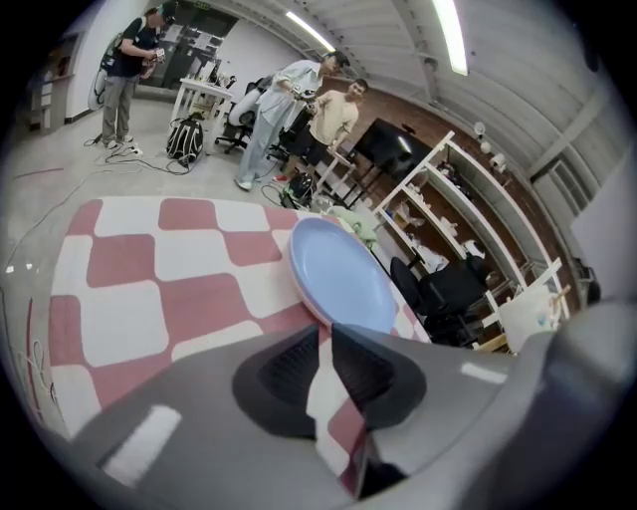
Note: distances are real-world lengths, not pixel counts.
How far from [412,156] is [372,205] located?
1060mm

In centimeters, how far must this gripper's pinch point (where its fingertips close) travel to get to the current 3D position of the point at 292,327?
8.4

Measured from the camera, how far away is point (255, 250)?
20.9cm

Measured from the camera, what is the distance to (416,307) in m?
1.063

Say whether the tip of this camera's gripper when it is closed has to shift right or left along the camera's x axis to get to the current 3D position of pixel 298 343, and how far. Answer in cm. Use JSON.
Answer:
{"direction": "left", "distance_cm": 2.2}

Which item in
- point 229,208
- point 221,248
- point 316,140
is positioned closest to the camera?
point 221,248

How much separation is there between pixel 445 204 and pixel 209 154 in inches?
125.31

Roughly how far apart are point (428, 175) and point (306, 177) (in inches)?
66.25

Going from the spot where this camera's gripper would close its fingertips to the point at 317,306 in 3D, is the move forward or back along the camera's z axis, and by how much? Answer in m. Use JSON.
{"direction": "forward", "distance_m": 0.051}

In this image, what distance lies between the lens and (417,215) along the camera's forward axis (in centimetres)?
199.9

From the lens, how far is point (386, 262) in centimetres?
195.5

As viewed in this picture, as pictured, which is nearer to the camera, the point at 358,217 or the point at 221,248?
the point at 221,248

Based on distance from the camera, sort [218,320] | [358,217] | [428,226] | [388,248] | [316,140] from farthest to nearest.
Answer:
[388,248]
[428,226]
[316,140]
[358,217]
[218,320]

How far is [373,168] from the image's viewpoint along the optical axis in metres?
2.373

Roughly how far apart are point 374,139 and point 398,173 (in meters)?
0.721

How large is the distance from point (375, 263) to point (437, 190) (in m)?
2.363

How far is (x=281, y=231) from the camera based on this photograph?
0.272 m

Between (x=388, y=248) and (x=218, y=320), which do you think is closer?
(x=218, y=320)

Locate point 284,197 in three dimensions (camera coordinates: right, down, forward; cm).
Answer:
(-35.9, -52.1, 134.4)

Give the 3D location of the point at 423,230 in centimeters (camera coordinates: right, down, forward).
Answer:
(151.0, -33.1, 197.3)

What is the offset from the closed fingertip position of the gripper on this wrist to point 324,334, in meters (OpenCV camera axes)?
(-0.004, 0.059, 0.080)

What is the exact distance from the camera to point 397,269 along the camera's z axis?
1253 mm

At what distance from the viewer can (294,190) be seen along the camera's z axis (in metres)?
1.570

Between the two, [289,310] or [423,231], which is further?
[423,231]

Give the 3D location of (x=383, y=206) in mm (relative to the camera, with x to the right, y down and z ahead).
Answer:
(818, -614, 1863)

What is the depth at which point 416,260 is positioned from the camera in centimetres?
139.8

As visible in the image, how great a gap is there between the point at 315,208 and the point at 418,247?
4.603 ft
